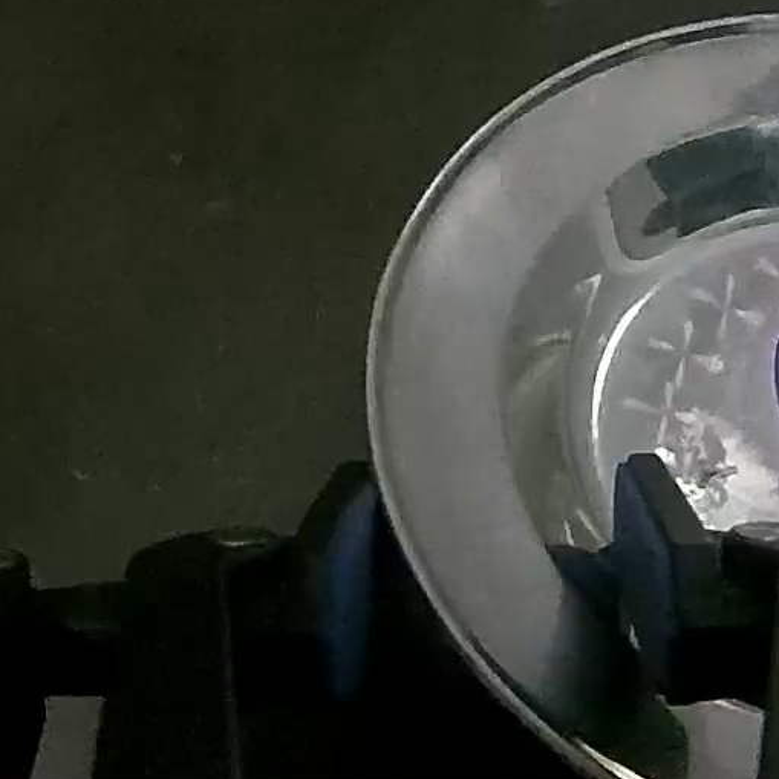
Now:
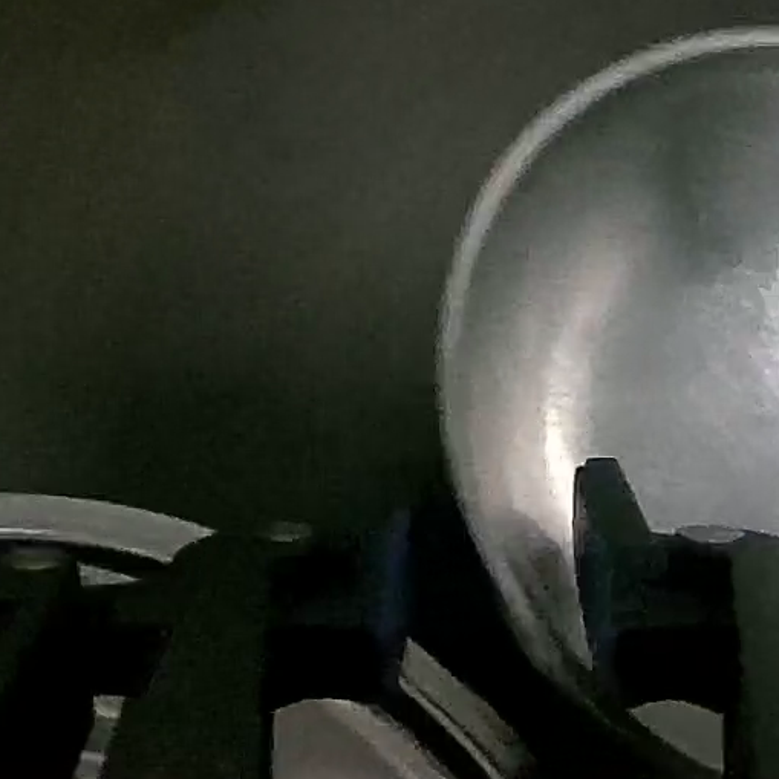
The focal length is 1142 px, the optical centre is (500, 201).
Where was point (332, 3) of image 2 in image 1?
out of view
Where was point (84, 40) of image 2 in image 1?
out of view
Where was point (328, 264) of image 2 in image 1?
out of view
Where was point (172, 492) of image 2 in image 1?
out of view
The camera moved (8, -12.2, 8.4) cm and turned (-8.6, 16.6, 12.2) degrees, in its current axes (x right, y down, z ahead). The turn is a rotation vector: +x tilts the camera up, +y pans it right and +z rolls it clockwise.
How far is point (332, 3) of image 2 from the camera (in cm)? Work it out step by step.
In image 1: out of view, so can't triangulate
Depth ≈ 24.7 cm
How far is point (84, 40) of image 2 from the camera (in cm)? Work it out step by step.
In image 1: out of view, so can't triangulate
Depth ≈ 23.3 cm
